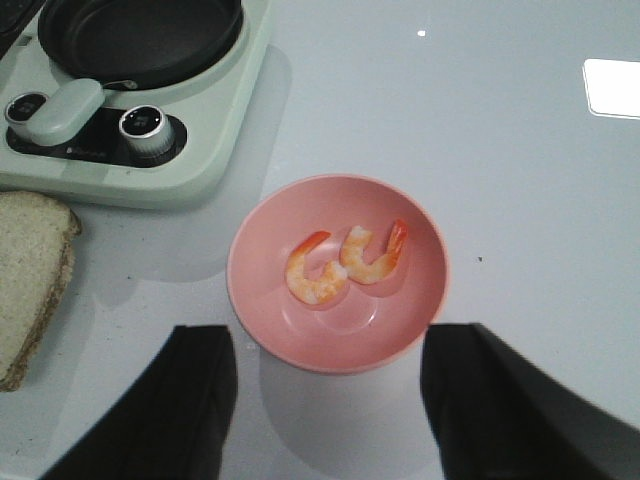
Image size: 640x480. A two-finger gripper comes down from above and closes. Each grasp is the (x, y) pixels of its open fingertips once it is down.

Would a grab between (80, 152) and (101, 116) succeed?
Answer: No

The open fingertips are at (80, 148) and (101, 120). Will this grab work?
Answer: No

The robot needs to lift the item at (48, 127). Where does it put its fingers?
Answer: [[62, 177], [116, 96]]

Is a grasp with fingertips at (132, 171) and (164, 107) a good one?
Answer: Yes

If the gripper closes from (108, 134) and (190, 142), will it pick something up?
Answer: No

